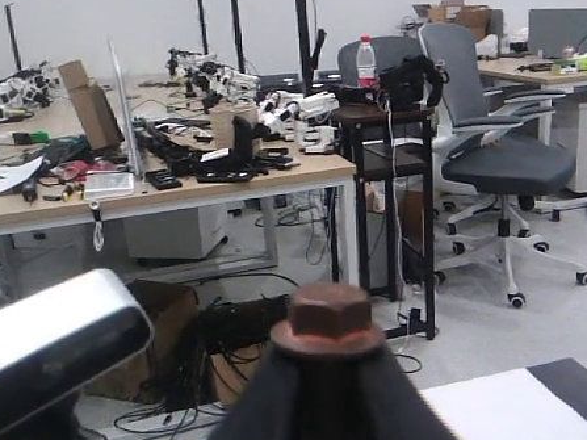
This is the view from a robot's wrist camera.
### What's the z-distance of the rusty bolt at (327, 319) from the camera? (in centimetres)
10.5 centimetres

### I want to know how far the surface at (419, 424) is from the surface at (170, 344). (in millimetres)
2073 millimetres

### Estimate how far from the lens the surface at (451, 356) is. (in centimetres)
214.4 centimetres

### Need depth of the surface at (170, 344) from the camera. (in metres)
2.085 metres

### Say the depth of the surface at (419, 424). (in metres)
0.087 metres

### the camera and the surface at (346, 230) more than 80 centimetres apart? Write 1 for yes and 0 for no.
1

